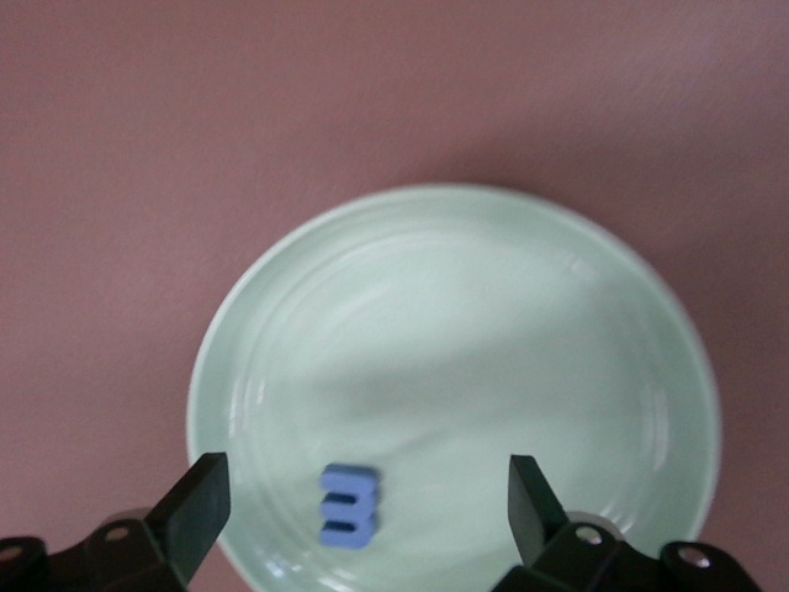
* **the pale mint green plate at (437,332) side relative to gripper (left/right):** right
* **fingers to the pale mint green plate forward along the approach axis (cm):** 3.6
